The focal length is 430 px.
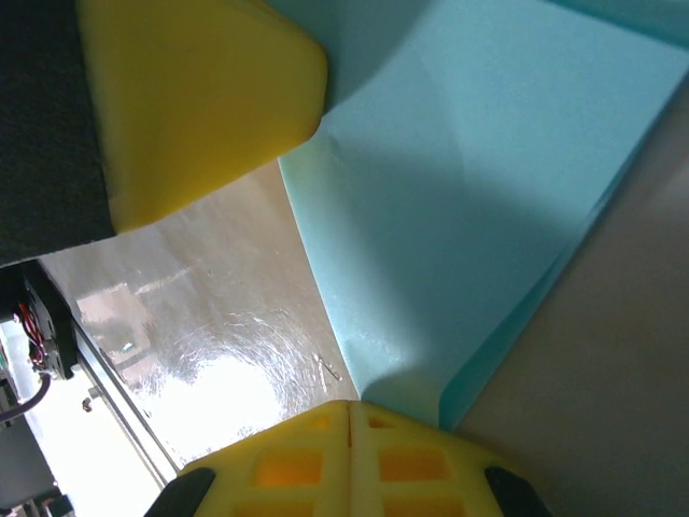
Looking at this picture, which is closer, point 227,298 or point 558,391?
point 558,391

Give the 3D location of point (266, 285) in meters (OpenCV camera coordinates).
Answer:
(-0.020, 0.006, 0.107)

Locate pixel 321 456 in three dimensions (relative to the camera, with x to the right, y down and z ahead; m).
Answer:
(-0.004, 0.032, 0.069)

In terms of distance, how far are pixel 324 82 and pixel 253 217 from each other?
0.135 feet

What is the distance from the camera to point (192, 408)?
0.169 m

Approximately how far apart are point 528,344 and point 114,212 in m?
0.062

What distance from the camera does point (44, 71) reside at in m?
0.046

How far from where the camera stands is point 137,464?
10.48 inches

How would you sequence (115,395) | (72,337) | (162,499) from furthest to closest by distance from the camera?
(72,337)
(115,395)
(162,499)

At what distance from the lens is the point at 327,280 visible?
9.0cm

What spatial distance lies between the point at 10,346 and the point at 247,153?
72.0 centimetres

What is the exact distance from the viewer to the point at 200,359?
0.490 feet

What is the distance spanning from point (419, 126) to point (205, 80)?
0.031 m

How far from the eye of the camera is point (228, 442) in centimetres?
15.3

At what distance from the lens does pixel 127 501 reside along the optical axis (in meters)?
0.325

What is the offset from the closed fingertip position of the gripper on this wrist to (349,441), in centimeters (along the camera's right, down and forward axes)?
(0.0, -0.5, -2.1)

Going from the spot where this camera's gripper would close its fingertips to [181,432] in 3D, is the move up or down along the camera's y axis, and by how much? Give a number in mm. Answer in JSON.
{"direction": "down", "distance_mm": 40}

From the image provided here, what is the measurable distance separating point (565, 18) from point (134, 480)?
344 millimetres

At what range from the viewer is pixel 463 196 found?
0.207 feet

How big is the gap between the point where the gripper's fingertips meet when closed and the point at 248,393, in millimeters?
49

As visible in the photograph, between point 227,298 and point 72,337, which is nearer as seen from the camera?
point 227,298

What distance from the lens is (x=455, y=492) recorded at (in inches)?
2.30

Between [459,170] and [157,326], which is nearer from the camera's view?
[459,170]

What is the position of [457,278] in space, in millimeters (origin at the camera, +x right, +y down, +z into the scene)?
(18, 2, 68)

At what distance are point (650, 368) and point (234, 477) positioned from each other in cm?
5.9

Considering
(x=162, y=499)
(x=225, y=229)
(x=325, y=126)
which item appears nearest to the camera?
(x=162, y=499)

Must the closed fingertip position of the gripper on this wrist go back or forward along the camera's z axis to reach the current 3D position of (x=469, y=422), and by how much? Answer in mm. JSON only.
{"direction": "back", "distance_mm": 18}
